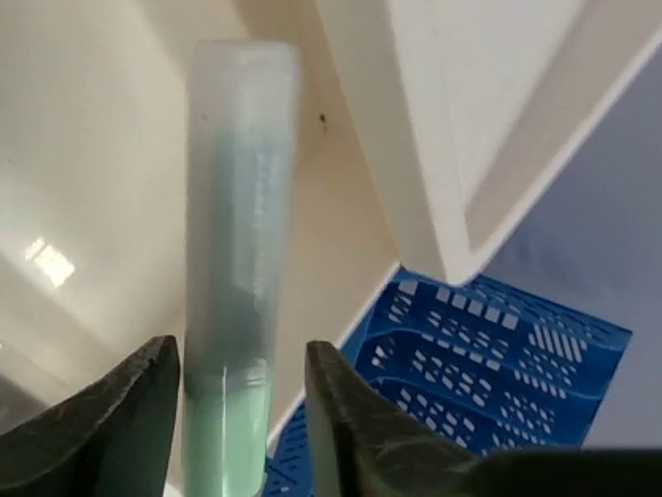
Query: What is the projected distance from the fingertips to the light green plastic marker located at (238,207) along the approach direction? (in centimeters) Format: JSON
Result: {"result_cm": 0.6}
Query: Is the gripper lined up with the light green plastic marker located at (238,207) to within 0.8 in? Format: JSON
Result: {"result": false}
